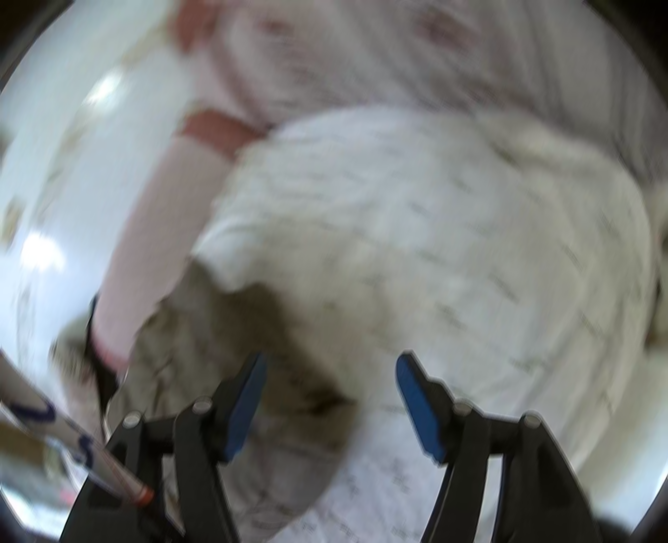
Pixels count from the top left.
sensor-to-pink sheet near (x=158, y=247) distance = 514 mm
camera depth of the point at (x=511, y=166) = 159 mm
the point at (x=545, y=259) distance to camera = 127 mm
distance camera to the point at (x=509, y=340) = 131 mm
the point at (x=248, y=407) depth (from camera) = 84 mm
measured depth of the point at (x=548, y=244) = 128 mm
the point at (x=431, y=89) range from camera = 210 mm
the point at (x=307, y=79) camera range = 323 mm
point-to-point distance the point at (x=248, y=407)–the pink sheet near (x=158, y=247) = 592 mm
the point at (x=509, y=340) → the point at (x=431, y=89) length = 269 mm
